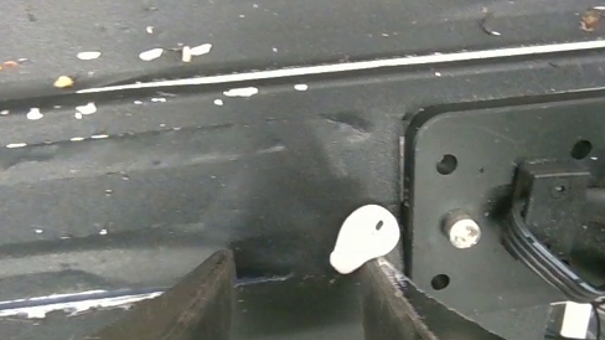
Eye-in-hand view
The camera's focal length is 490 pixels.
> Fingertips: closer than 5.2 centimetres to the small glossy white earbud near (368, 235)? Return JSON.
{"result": true}
